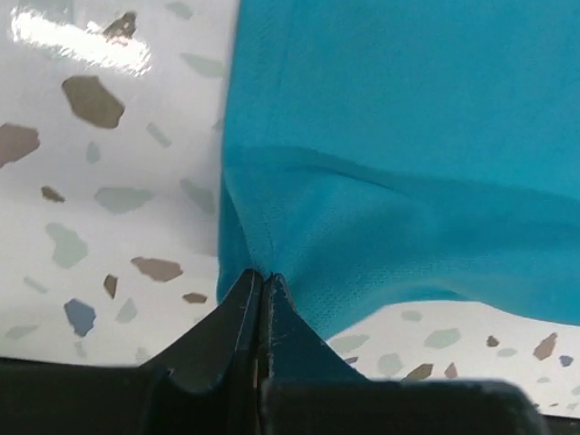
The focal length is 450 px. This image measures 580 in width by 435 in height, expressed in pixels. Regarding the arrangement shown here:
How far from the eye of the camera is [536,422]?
0.107 feet

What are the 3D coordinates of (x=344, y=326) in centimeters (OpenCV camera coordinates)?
(2.6, 5.1, 21.5)

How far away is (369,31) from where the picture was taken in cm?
15.2

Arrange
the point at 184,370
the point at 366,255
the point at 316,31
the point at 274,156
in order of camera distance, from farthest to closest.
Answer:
the point at 366,255 → the point at 274,156 → the point at 316,31 → the point at 184,370

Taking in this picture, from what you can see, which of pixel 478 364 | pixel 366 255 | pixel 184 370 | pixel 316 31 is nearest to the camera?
pixel 184 370

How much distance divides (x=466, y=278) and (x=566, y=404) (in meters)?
0.151

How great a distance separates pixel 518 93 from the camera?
0.555 ft

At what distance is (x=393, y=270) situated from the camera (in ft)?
0.659

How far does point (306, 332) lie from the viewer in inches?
3.66

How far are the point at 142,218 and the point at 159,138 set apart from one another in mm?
35

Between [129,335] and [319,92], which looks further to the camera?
[129,335]

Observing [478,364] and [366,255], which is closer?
[366,255]

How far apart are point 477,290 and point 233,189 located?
12.7 centimetres

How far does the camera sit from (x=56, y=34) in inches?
5.52

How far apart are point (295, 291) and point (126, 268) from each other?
0.240 ft

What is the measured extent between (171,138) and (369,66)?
2.96 inches

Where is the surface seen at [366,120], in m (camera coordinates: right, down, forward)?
(0.028, -0.036, 0.168)

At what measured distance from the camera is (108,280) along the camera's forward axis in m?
0.192

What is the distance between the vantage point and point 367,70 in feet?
0.520

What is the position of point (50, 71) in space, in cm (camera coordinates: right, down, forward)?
(-7.8, -4.8, 14.6)

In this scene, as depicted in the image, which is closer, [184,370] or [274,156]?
[184,370]

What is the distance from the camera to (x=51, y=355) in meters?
0.209

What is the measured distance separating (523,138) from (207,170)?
0.125 m
